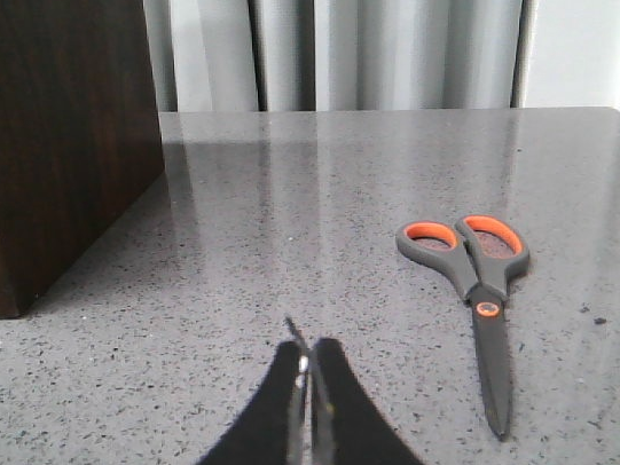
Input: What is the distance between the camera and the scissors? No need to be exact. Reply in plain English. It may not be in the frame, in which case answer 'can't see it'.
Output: The z-distance from the camera to the scissors is 318 millimeters.
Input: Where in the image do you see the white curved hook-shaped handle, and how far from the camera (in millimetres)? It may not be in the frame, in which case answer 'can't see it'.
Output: can't see it
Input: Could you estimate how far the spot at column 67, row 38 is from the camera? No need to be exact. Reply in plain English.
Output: The range from the camera to the spot at column 67, row 38 is 335 millimeters.
